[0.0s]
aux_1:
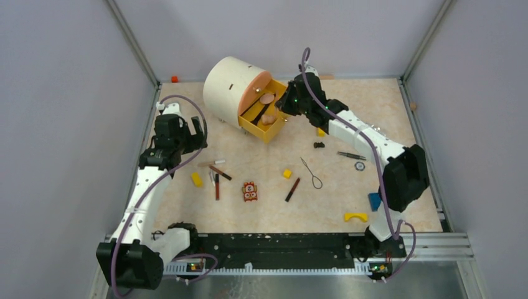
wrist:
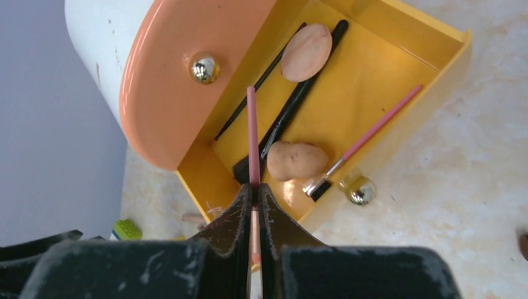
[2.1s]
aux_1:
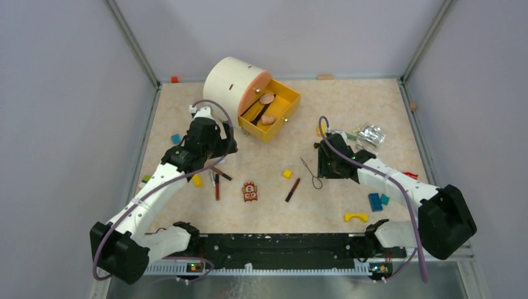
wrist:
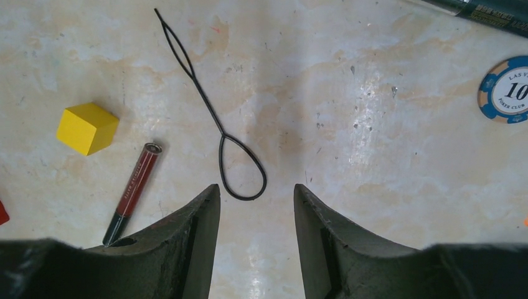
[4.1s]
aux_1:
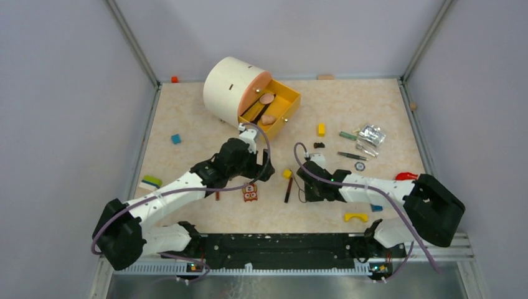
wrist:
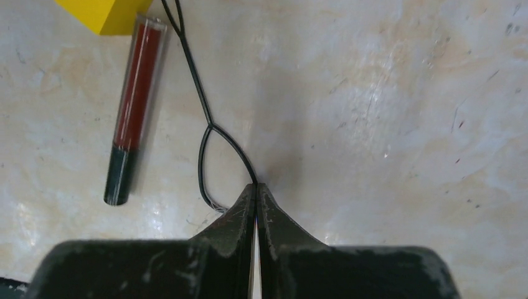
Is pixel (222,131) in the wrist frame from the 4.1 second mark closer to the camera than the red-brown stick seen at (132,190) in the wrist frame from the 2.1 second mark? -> yes
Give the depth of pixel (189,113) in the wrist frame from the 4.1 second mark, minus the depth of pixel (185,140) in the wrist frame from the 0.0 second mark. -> -100 mm
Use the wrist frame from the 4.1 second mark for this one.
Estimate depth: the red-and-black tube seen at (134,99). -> 130 mm
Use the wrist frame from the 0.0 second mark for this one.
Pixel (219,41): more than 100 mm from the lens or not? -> yes
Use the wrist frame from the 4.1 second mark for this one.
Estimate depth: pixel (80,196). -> 171 mm
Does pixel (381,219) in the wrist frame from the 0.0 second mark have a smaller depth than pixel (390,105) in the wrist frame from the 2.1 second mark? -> no
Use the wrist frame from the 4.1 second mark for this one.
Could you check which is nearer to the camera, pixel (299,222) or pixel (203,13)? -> pixel (203,13)
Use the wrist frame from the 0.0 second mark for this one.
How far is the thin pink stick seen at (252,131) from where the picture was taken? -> 152 mm
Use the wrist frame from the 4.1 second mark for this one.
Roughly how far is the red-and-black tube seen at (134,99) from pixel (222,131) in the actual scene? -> 45 mm
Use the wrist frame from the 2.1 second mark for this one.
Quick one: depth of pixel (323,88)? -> 177 mm
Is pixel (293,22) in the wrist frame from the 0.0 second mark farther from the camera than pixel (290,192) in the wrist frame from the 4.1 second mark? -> yes
